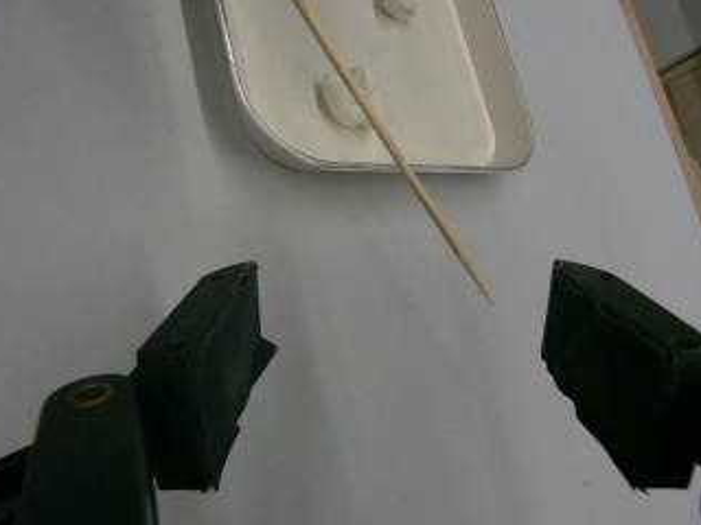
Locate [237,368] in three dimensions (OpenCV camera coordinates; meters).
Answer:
(-0.019, 0.018, 0.080)

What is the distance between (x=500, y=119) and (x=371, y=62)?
7.4 cm

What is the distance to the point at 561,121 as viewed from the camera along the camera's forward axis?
0.926 ft

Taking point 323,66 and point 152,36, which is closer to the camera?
point 152,36

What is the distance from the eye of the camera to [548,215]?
9.74 inches

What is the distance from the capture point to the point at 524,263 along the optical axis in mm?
226

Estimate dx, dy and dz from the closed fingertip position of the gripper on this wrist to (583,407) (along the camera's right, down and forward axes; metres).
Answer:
(0.030, 0.020, -0.028)

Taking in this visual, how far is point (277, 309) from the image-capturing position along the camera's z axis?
151mm

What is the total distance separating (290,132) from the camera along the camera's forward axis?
0.557 feet

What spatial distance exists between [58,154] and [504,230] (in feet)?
0.591

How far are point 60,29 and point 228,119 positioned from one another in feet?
0.171

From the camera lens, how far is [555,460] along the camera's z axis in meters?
0.200

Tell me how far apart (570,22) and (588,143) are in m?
0.101

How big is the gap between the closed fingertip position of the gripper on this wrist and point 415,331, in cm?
7.0

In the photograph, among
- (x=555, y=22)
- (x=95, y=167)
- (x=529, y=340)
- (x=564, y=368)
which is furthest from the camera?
(x=555, y=22)

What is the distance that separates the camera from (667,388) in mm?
65

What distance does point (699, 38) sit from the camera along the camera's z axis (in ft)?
3.515

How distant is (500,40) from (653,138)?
192 mm

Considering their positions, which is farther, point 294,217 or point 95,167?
point 294,217

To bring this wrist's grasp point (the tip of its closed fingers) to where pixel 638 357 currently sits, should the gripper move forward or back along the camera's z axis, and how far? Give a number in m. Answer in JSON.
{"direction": "back", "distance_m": 0.043}

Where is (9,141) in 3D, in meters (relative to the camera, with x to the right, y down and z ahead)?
(-0.088, -0.031, 0.124)

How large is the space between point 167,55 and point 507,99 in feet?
0.519

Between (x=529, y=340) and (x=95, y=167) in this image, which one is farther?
(x=529, y=340)

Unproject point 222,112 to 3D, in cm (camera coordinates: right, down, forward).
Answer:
(-4.3, -5.0, 16.0)

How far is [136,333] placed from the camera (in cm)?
12.7

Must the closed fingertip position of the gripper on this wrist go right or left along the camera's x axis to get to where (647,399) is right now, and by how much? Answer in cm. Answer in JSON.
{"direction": "right", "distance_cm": 3.2}

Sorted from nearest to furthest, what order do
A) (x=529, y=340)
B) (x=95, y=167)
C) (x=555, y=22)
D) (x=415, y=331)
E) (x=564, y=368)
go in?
1. (x=564, y=368)
2. (x=95, y=167)
3. (x=415, y=331)
4. (x=529, y=340)
5. (x=555, y=22)
